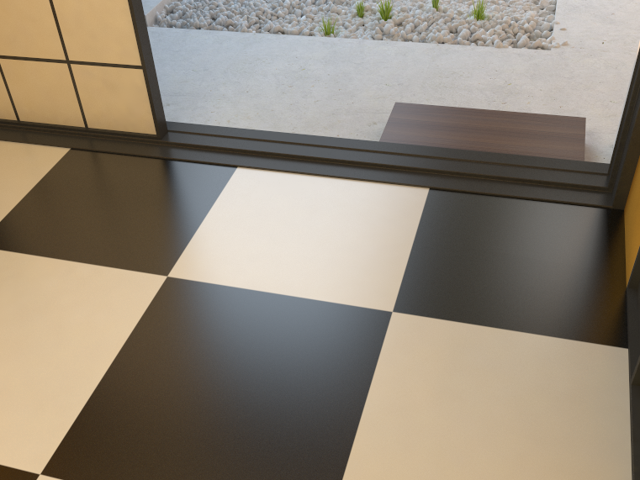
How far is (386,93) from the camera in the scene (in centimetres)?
324

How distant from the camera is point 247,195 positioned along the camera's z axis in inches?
96.5

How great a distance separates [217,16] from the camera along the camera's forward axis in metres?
4.00

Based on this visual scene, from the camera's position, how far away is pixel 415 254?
2173 mm

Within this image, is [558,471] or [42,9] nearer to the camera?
[558,471]

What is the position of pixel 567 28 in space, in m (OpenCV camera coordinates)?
(1.17, -1.00, 3.66)

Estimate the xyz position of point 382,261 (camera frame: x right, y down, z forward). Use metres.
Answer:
(0.18, 0.06, 2.16)

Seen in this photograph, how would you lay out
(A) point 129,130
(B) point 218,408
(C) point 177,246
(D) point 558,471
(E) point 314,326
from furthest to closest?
(A) point 129,130
(C) point 177,246
(E) point 314,326
(B) point 218,408
(D) point 558,471

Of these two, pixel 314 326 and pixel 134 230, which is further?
pixel 134 230

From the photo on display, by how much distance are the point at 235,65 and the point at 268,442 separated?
89.7 inches

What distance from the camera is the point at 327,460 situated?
1.62 meters

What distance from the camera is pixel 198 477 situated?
159 centimetres

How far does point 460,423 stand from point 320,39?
2484 mm

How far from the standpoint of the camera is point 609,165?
2.48 m

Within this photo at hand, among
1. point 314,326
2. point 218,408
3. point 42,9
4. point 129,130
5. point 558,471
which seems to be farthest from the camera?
point 129,130

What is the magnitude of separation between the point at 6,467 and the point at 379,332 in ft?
3.15

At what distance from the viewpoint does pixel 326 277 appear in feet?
6.91

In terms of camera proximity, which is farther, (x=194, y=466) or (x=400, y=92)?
(x=400, y=92)

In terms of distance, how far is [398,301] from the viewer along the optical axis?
2.02 metres

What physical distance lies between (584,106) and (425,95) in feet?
2.09

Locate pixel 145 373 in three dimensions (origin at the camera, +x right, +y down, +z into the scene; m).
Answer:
(-0.44, 0.34, 1.84)

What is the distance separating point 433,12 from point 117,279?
8.00 ft

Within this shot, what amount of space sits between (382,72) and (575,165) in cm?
118
